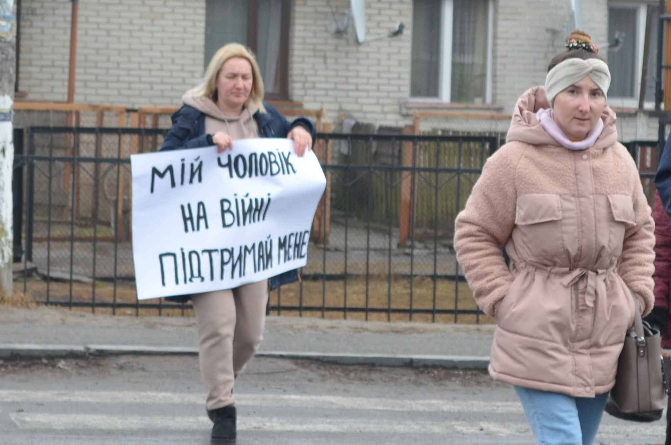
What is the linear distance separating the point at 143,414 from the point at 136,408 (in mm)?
229

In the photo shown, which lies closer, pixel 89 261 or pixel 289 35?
pixel 89 261

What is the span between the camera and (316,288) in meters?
16.1

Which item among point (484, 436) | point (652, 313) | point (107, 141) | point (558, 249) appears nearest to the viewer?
point (558, 249)

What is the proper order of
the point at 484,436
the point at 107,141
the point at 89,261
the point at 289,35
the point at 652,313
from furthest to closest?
the point at 289,35 > the point at 107,141 > the point at 89,261 > the point at 484,436 > the point at 652,313

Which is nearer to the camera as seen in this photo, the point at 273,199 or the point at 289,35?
the point at 273,199

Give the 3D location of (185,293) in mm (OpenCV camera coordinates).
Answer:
(-717, 339, 9637)

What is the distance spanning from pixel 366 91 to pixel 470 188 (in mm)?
7114

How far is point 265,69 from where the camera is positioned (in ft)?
83.5

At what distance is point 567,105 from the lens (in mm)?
6074

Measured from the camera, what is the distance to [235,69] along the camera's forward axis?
30.5 feet

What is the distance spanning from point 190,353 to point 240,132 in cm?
265

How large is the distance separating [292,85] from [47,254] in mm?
10481

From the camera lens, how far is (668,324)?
7853 millimetres

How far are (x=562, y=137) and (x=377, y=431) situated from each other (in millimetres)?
3800

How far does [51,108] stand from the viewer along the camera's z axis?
21.7 meters

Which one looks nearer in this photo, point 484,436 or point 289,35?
point 484,436

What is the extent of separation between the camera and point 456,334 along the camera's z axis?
13.2 metres

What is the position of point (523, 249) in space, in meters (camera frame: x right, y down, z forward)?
(0.58, 0.08, 6.11)

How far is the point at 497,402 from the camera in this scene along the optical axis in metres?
10.9

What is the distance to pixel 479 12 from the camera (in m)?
26.1

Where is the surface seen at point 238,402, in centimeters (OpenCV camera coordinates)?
(-50, 94, 1049)

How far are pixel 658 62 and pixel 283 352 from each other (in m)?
9.50
